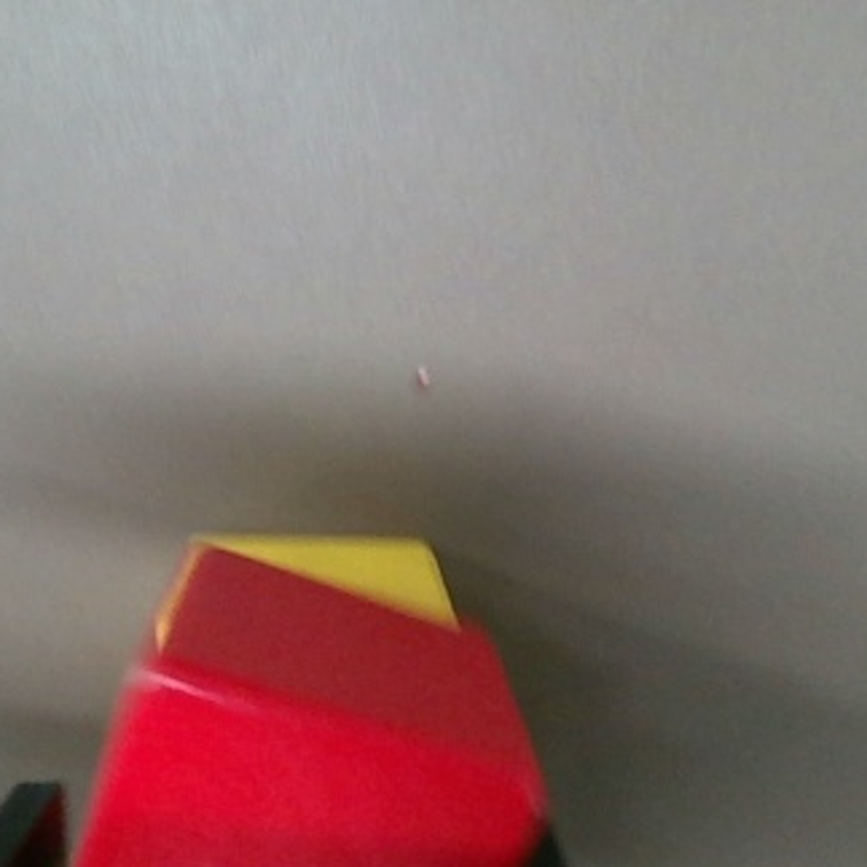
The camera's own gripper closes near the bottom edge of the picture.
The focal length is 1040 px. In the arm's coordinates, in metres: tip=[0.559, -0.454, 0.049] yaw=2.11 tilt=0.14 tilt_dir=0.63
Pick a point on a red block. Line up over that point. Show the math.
Red block: at (318, 820)
Where the gripper would land: (275, 834)
Gap right in the image ≈ 0.007 m
Gap up in the image ≈ 0.024 m
Image right, in the arm's axes = (cos(yaw), sin(yaw)) = (cos(2.11), sin(2.11)) = (-0.513, 0.858)
Image up, in the arm's axes = (-sin(yaw), cos(yaw)) = (-0.858, -0.513)
Move = gap right × image right + gap up × image up = 0.007 × (-0.513, 0.858) + 0.024 × (-0.858, -0.513) = (-0.024, -0.006) m
New position = tip + move = (0.559, -0.454) + (-0.024, -0.006) = (0.535, -0.460) m
Length of the move = √((-0.024)² + (-0.006)²) = 0.025 m
Lined up already (within 0.02 m)? 0.025 ≥ 0.02, so no
